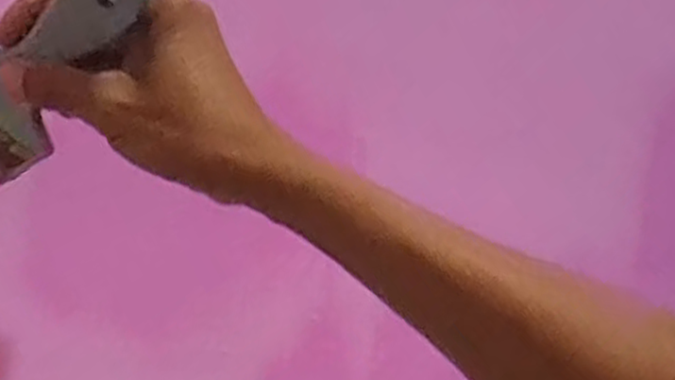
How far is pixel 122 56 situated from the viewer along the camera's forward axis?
30.0 centimetres

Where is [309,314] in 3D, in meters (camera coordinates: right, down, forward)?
(-0.020, 0.088, 0.511)

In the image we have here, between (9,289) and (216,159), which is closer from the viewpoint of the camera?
(216,159)

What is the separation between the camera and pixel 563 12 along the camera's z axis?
80.3 centimetres

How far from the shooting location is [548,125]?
893 mm

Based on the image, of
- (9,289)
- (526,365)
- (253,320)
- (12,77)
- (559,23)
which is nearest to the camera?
(526,365)

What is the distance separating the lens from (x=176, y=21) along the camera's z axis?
0.30 m

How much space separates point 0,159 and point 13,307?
10.6 centimetres

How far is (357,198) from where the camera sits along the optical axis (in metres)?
0.28

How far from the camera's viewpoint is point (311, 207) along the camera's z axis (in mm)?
289

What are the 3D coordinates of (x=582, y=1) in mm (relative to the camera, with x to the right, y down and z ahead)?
(263, -201, 769)

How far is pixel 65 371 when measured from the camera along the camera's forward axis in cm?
45.2

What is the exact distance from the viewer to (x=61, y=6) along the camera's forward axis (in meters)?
0.29

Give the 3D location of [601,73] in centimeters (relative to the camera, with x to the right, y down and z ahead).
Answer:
(29.7, -13.1, 79.9)

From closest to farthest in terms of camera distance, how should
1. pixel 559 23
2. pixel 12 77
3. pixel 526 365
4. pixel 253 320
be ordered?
pixel 526 365 → pixel 12 77 → pixel 253 320 → pixel 559 23

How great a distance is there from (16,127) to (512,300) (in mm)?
241

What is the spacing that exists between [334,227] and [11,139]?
17.2 cm

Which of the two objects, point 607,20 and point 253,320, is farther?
point 607,20

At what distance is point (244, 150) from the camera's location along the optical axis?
0.29 meters

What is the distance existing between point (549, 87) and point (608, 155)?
4.28 inches

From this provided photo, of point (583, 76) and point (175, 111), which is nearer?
point (175, 111)

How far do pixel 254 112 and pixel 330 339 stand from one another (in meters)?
0.27

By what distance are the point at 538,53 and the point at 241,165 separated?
0.65 metres
